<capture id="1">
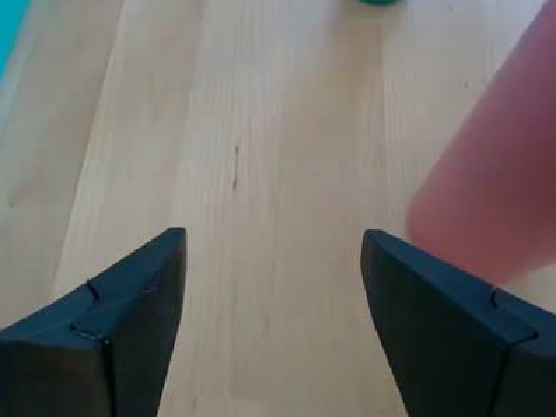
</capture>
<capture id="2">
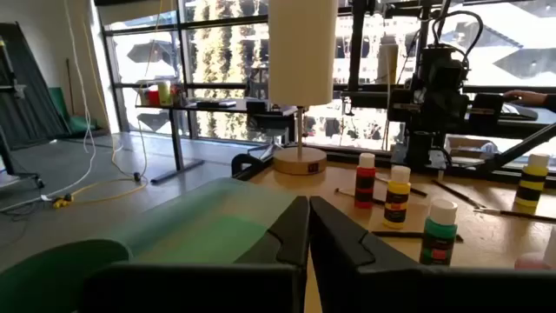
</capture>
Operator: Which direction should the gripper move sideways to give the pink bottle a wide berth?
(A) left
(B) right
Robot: A
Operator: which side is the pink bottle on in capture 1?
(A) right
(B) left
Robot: A
